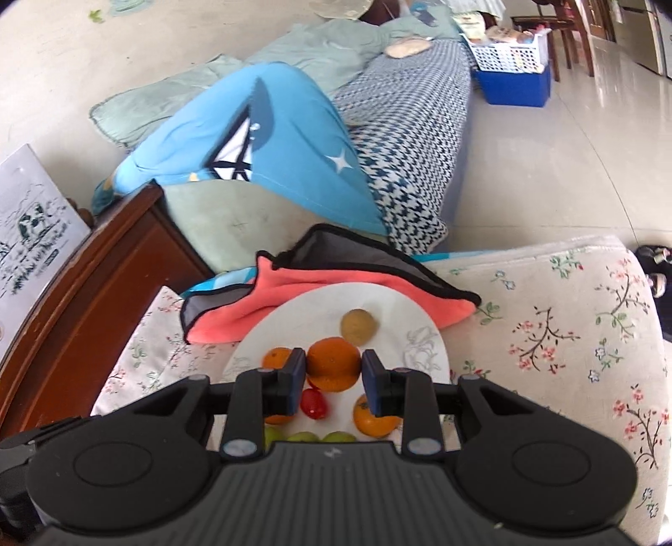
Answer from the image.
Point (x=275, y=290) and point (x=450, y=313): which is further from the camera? point (x=275, y=290)
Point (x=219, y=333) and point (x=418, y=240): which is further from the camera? point (x=418, y=240)
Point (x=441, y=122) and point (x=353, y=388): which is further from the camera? point (x=441, y=122)
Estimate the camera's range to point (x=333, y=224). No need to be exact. approximately 330 mm
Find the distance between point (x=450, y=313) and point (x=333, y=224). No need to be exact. approximately 162 mm
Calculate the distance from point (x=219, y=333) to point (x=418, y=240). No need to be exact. approximately 306 mm
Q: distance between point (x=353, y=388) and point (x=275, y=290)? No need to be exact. approximately 138 mm
